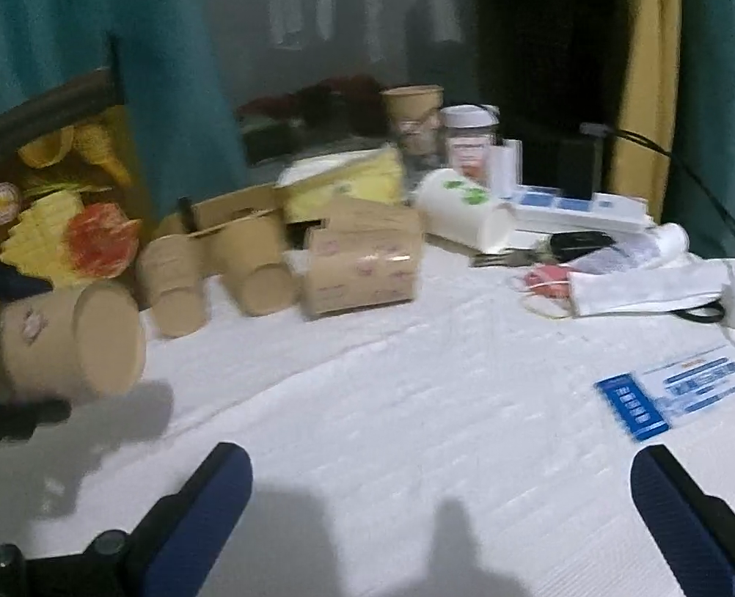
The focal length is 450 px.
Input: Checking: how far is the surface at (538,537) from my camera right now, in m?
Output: 0.182 meters
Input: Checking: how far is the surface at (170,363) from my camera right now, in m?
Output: 0.360 meters
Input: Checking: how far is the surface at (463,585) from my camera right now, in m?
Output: 0.170 meters
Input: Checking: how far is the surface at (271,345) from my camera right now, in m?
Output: 0.358 meters
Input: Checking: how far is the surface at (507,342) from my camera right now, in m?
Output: 0.308 meters
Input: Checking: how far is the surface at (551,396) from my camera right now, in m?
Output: 0.257 meters
